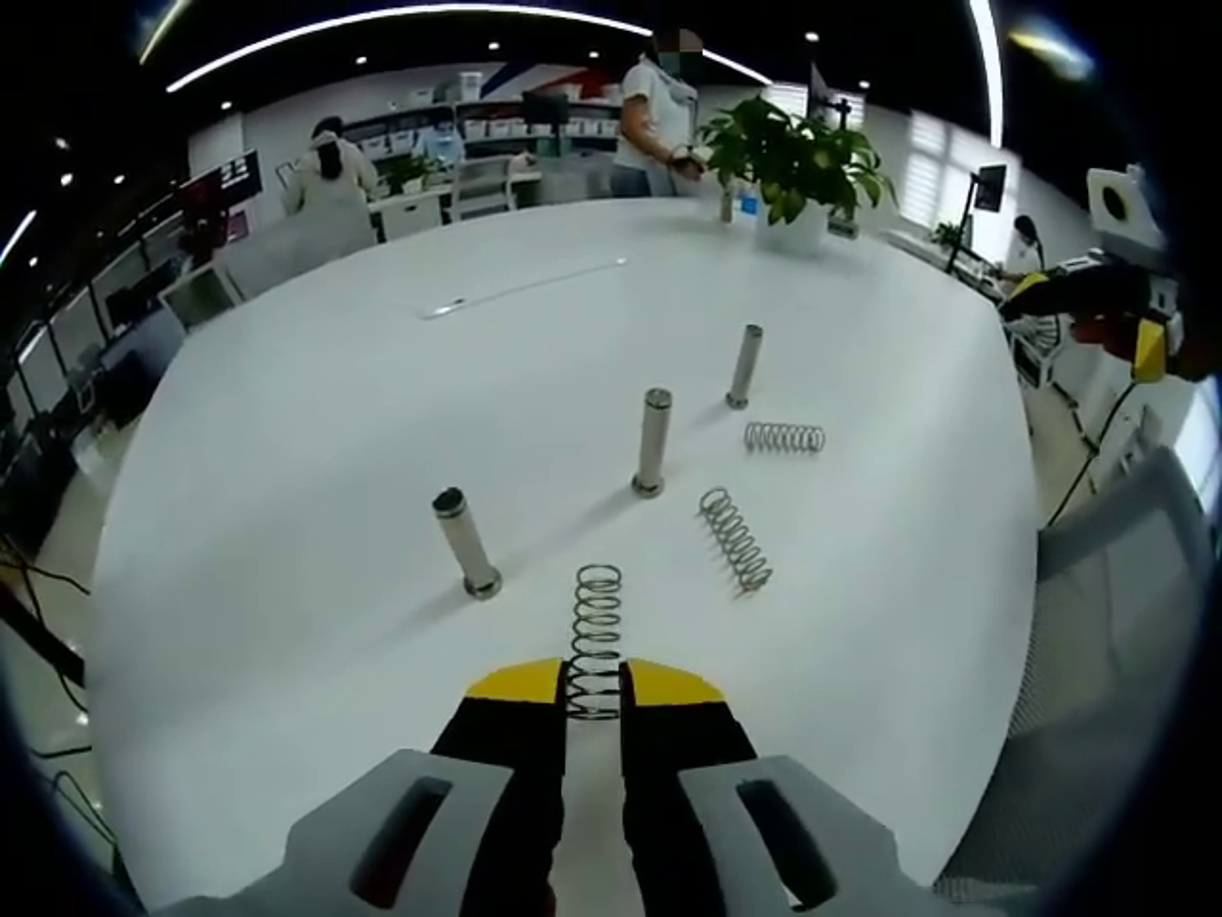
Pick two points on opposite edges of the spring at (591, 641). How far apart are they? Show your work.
Real span: about 1.8 cm
Edges: (572, 641), (618, 642)
Span in pixels = sqrt((618 - 572)^2 + (642 - 641)^2) = 46 px
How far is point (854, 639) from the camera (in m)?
0.147
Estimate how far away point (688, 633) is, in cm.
15.6
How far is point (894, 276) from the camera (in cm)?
69.8
